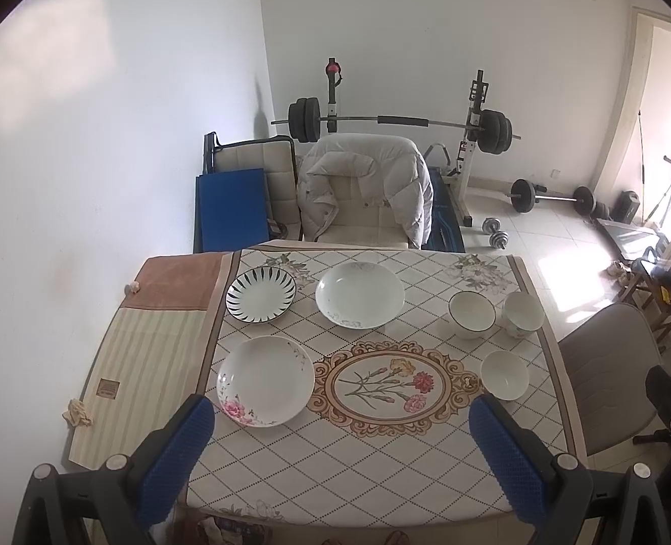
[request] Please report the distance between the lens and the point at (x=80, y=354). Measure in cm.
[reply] 58.7
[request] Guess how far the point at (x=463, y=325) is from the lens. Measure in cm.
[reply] 65.5
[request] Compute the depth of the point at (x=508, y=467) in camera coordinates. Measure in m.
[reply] 0.077
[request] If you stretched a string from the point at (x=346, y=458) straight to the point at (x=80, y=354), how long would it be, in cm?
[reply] 71.6
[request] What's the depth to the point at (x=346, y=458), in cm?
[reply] 48.9
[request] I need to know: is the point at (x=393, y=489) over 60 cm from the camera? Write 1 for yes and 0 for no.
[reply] 0
